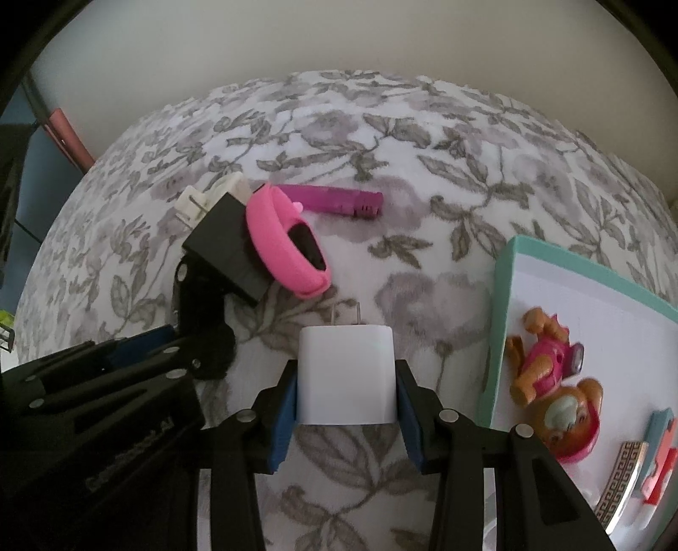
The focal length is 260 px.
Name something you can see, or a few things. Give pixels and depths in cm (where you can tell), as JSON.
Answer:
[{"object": "white charger", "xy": [345, 373], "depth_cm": 10.0}, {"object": "pink band", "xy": [284, 237]}]

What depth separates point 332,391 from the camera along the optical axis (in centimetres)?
9.7

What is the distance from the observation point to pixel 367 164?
184 mm

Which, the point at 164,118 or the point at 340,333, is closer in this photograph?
the point at 340,333

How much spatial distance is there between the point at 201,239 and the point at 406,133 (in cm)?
19.1

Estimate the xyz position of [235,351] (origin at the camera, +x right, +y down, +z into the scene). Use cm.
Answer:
(-6.3, 3.0, 14.0)

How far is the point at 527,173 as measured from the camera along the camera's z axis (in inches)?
6.54

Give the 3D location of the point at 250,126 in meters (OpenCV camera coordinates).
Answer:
(-0.109, -0.200, 0.242)

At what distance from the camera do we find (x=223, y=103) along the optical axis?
0.30m

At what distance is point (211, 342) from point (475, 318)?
0.455 feet

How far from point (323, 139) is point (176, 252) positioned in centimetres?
16.2

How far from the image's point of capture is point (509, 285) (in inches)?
4.12

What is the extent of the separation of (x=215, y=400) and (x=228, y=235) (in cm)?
9.3

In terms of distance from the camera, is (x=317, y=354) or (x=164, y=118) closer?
(x=317, y=354)

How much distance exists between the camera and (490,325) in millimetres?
128

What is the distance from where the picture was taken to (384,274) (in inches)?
5.81

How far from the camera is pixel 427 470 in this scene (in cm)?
6.1

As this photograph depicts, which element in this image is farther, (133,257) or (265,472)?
(133,257)
